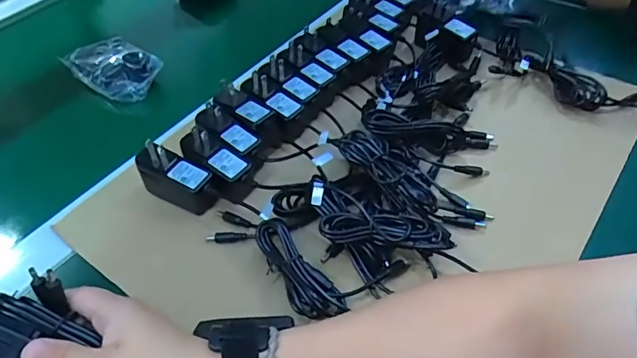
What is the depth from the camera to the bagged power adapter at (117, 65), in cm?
60.4
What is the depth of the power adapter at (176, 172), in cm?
43.6
